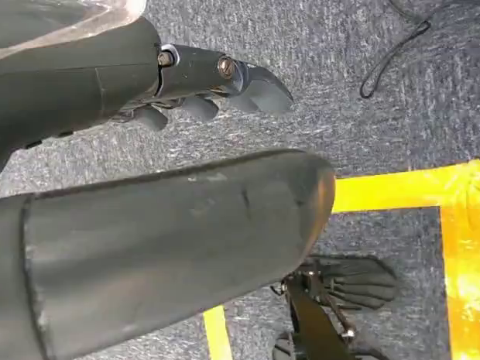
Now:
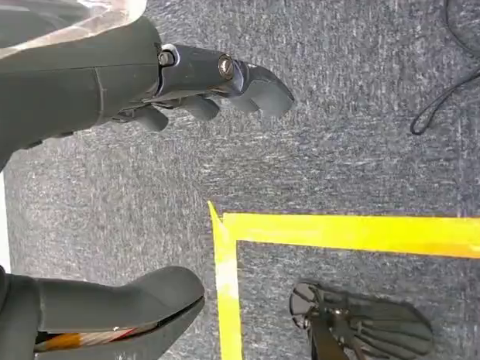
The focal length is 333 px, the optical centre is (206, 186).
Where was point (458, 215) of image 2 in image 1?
[409, 169]
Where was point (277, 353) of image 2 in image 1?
[259, 322]
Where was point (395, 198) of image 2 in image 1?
[352, 160]
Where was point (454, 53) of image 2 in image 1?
[392, 19]
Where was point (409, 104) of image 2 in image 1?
[357, 71]
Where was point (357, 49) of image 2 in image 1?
[305, 21]
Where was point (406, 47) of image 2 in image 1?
[349, 16]
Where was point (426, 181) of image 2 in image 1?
[379, 141]
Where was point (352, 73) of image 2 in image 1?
[303, 45]
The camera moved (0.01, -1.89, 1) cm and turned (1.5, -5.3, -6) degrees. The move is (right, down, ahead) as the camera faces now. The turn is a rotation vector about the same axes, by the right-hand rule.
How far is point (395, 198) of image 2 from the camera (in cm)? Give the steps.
In image 1: (352, 160)
Lens distortion: small
Corrected for the turn = (352, 160) rotated by (-1.5, 5.3, 6) degrees = (392, 185)
Shift in y = 185 - 198 = -13 px
Pixels from centre = 185 - 186 = -1 px
Depth = (focal length · move down - pixels from centre · move ahead) / shift = (333 · (-1.89) - (-1) · 1) / (-13) = (-629.37 - (-1)) / (-13) = -628.37 / (-13) = 48.3 cm
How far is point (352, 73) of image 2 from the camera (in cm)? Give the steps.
In image 1: (303, 45)
Lens distortion: small
Corrected for the turn = (303, 45) rotated by (-1.5, 5.3, 6) degrees = (350, 63)
Shift in y = 63 - 73 = -10 px
Pixels from centre = 63 - 186 = -123 px
Depth = (focal length · move down - pixels from centre · move ahead) / shift = (333 · (-1.89) - (-123) · 1) / (-10) = (-629.37 - (-123)) / (-10) = -506.37 / (-10) = 50.6 cm
